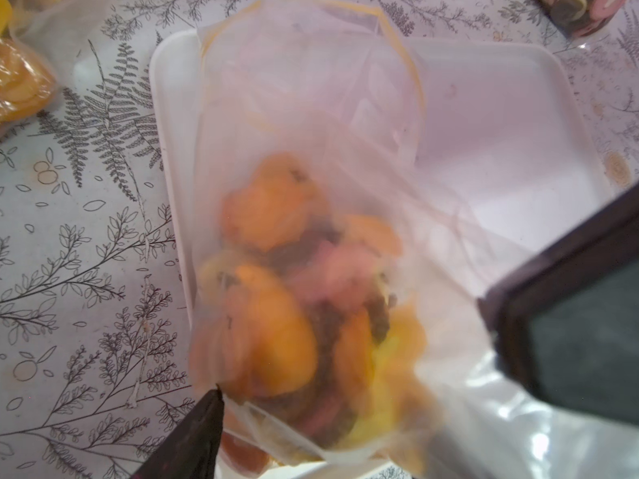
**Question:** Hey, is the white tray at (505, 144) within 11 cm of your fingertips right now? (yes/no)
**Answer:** No

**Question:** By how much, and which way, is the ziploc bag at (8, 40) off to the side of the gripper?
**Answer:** 14.2 cm left

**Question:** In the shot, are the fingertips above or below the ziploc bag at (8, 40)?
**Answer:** Below

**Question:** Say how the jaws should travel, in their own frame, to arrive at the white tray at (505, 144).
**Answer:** 17.0 cm right, then 5.4 cm up, then 19.4 cm forward

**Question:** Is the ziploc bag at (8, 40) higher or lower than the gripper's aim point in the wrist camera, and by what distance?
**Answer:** 11.1 cm up

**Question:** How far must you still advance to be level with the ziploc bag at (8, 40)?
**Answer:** 9.0 cm

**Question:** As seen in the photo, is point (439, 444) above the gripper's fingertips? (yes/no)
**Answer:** No

